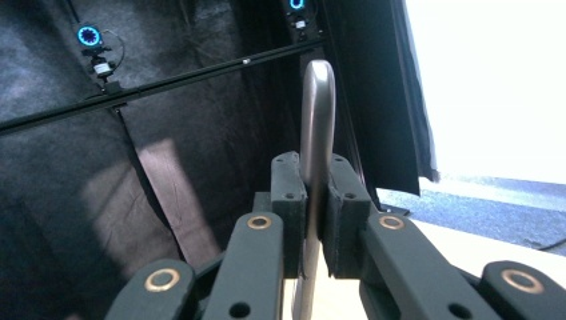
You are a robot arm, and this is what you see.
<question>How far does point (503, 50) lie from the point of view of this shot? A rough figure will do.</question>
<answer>Close to 140 cm.</answer>
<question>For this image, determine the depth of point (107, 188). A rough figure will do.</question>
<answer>Around 107 cm.</answer>
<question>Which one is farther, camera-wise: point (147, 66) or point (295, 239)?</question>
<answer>Farther: point (147, 66)</answer>
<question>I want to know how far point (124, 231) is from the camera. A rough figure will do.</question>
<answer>Looks like 111 cm.</answer>
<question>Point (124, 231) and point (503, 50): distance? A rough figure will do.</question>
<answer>About 189 cm, straight-line.</answer>
